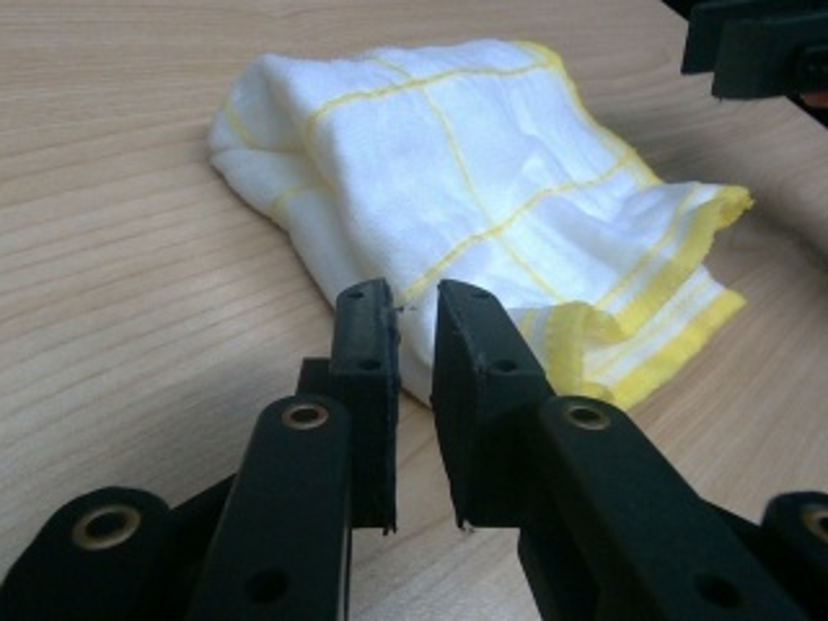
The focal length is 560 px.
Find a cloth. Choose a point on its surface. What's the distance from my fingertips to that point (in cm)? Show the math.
Where the fingertips would meet: pixel (407, 348), depth ≈ 11.4 cm
Cloth: pixel (430, 161), depth ≈ 14.4 cm
Ahead = object depth - fingertip depth = 14.4 - 11.4 = 3.0 cm
Right of the fingertips ≈ 0.9 cm
Down from the fingertips ≈ -4.6 cm
Total distance = √(ahead² + right² + down²) = √(3.0² + 0.9² + (-4.6)²) = 5.6 cm
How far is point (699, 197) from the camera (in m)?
0.16
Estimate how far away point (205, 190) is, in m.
0.16
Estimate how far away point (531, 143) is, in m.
0.17
